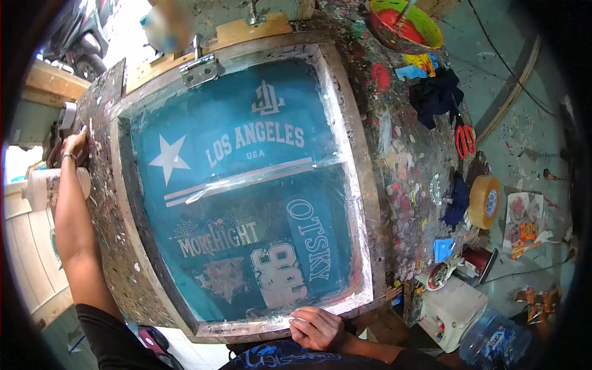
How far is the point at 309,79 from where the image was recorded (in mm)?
298

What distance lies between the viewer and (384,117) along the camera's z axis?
319 millimetres

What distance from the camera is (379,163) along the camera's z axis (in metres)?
0.327

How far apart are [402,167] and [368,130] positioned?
102 millimetres

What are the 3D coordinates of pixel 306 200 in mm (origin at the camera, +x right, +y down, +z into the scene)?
(20, 16, 320)

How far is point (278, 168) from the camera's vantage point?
308 millimetres

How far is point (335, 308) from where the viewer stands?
1.076ft

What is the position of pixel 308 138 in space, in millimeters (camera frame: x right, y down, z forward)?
(23, -88, 310)

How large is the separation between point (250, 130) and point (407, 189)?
0.322 m

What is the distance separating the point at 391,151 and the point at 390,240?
0.592 ft

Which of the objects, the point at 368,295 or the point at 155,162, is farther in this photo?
the point at 368,295

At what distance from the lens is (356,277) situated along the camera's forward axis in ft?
1.141

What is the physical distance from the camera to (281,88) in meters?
0.294

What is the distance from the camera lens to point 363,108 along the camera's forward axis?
1.031ft

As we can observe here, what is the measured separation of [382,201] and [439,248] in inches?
8.83

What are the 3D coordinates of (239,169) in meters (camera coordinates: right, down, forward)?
(-0.092, -0.035, 0.303)

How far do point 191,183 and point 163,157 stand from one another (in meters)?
0.078

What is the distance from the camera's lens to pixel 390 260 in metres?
0.352

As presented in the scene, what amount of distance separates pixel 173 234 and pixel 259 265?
0.576ft

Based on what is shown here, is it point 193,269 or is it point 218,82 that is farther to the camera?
point 193,269
